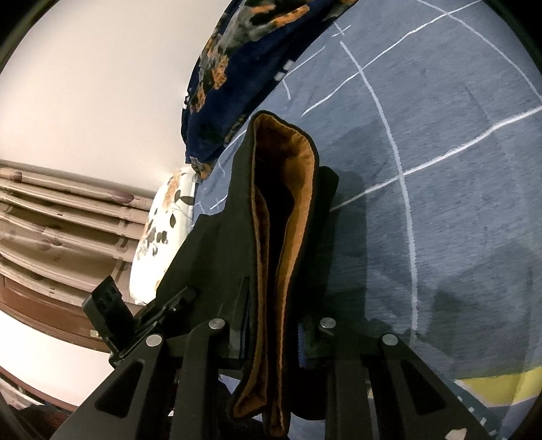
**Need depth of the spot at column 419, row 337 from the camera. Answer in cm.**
7.4 cm.

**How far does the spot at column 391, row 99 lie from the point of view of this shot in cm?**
10.9 cm.

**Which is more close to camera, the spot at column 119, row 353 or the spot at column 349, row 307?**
The spot at column 349, row 307.

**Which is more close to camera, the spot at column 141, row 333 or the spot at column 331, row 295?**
The spot at column 331, row 295.

